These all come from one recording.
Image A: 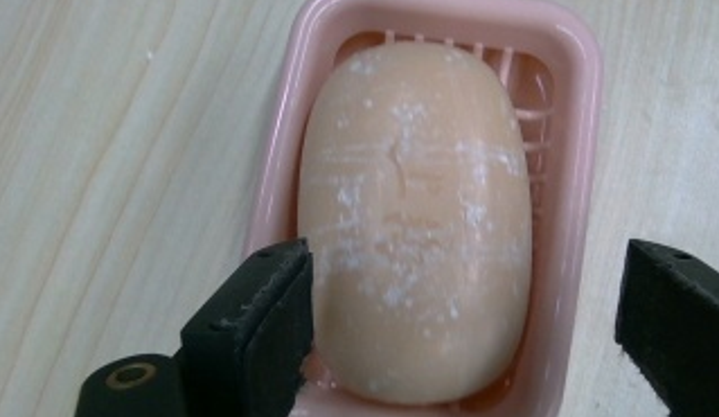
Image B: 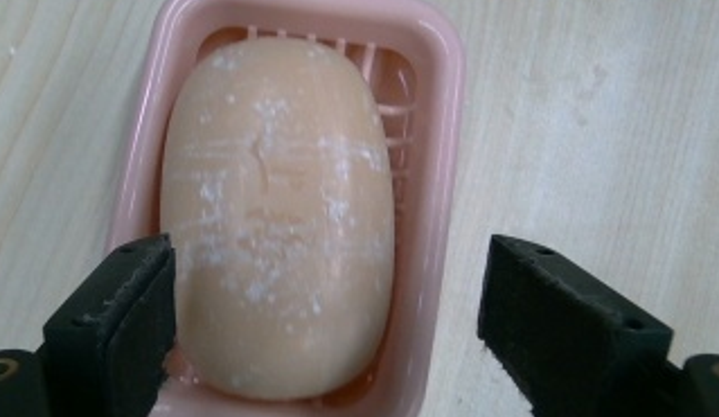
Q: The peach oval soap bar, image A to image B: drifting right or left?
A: left
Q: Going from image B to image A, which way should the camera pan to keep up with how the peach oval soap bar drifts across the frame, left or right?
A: right
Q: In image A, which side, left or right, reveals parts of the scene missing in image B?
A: left
